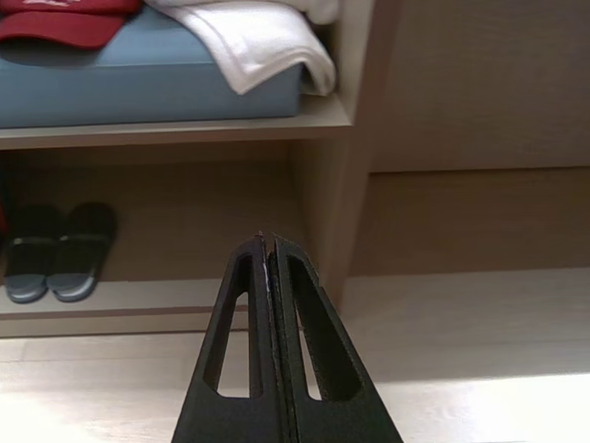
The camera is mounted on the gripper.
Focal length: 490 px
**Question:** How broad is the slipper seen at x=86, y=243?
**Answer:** Roughly 10.0 centimeters.

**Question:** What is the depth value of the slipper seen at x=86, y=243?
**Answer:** Roughly 99.0 centimeters.

